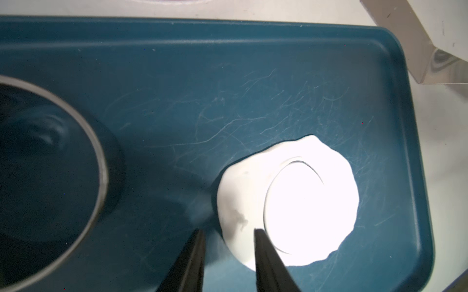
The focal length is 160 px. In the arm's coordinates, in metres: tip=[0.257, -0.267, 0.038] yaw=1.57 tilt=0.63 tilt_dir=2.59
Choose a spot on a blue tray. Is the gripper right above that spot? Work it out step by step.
Blue tray: pixel (199, 91)
Going straight down, the gripper lands at: (220, 220)
Gap right in the image ≈ -0.016 m
Gap up in the image ≈ 0.085 m
Image right, in the arm's axes = (cos(yaw), sin(yaw)) = (cos(1.57), sin(1.57)) = (0.001, 1.000)
Image up, in the arm's axes = (-sin(yaw), cos(yaw)) = (-1.000, 0.001)
Move = gap right × image right + gap up × image up = -0.016 × (0.001, 1.000) + 0.085 × (-1.000, 0.001) = (-0.085, -0.016) m
New position = tip + move = (0.257, -0.267) + (-0.085, -0.016) = (0.172, -0.283) m
Distance to move = √((-0.085)² + (-0.016)²) = 0.086 m
Lined up (within 0.02 m)? 0.086 ≥ 0.02, so no
